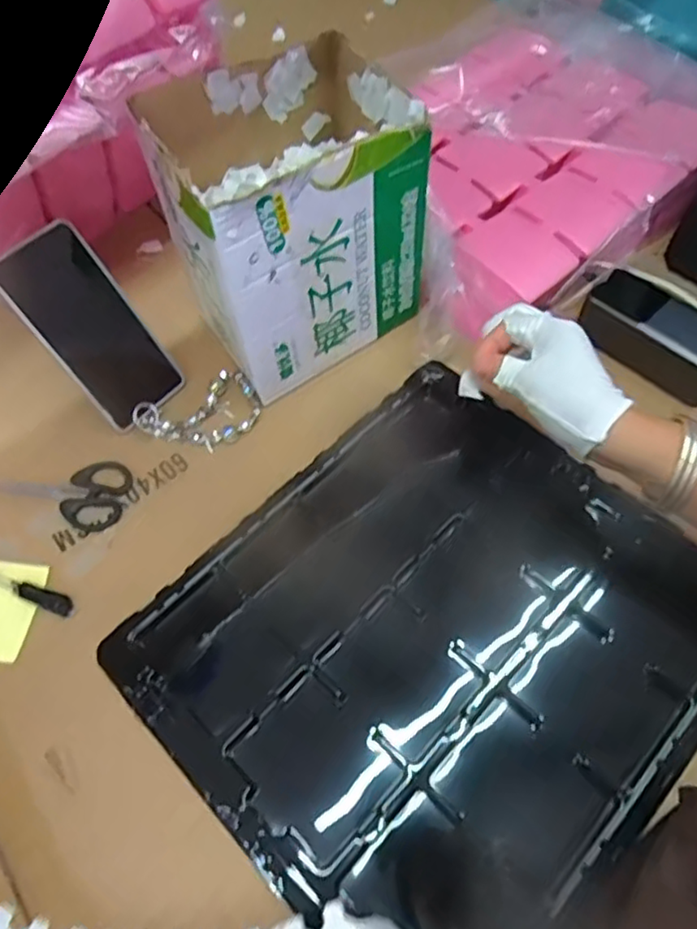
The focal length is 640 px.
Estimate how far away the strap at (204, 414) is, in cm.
56.9
